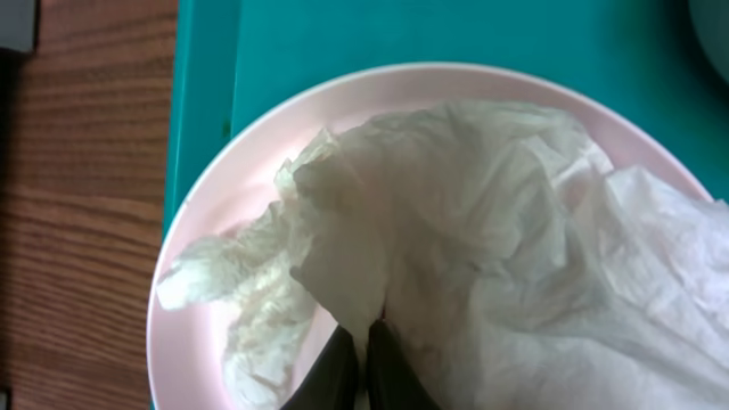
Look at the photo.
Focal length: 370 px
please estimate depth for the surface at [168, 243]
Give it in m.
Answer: 0.122 meters.
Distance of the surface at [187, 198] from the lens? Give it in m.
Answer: 0.120 meters.
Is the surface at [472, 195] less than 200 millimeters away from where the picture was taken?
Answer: Yes.
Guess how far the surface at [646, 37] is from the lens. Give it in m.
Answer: 0.117 meters.
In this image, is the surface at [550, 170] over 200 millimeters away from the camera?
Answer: No.
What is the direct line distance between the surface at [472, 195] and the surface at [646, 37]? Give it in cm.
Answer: 8.1 centimeters.
